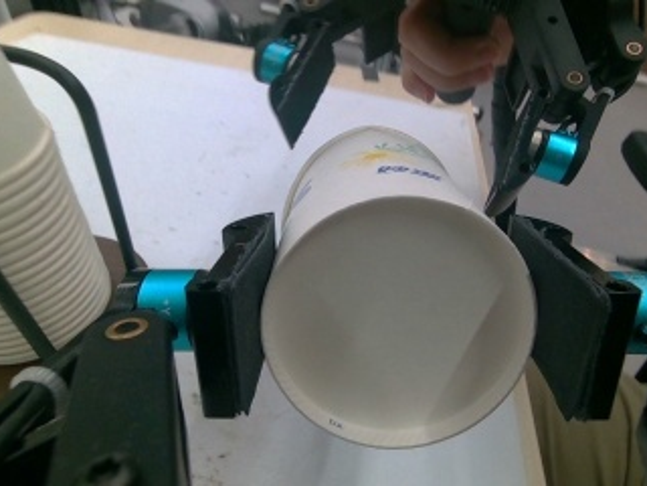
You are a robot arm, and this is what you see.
depth reading for the cup at (399, 335)	8.7 centimeters
the spot at pixel (43, 357)/the spot at pixel (415, 408) farther from lens	The spot at pixel (43, 357)
shallower of the spot at pixel (577, 203) and the spot at pixel (280, 349)	The spot at pixel (280, 349)
the spot at pixel (249, 282) distance from viewpoint	8.6 centimeters
the spot at pixel (409, 337) distance to camera	8.7 centimeters
depth at the spot at pixel (180, 75)	47.5 centimeters
